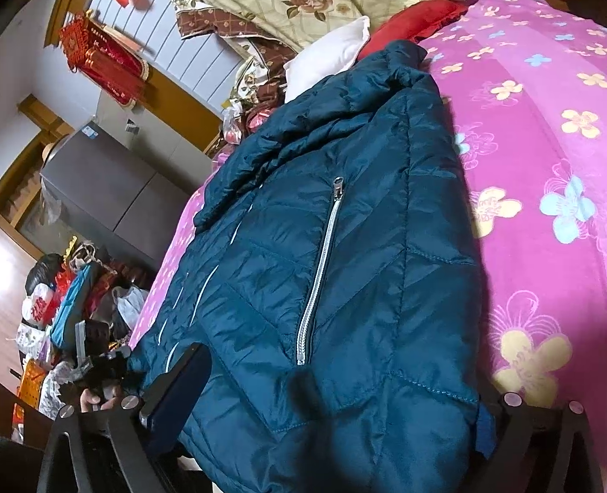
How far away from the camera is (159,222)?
1511 mm

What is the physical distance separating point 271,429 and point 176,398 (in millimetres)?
75

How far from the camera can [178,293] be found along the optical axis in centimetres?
43.7

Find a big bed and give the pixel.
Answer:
[570, 147]

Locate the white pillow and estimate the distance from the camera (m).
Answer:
(331, 57), 0.660 m

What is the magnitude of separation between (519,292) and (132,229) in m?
1.712

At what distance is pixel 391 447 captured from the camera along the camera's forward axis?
7.2cm

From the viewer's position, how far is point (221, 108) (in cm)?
135.6

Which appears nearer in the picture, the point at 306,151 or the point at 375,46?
the point at 306,151

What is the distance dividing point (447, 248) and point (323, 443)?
108mm

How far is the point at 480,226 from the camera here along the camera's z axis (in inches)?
4.78

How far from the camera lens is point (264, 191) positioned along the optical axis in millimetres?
336

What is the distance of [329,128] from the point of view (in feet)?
0.928

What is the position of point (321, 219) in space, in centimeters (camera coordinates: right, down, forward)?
(1.5, -2.2, 21.4)

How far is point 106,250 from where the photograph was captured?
1.302 meters

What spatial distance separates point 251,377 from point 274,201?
197 mm

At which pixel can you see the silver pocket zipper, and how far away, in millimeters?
[318,275], 174 millimeters

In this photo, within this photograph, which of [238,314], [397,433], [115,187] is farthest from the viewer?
[115,187]

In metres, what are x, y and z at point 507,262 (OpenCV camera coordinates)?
(0.098, 0.005, 0.099)

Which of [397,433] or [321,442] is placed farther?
[321,442]
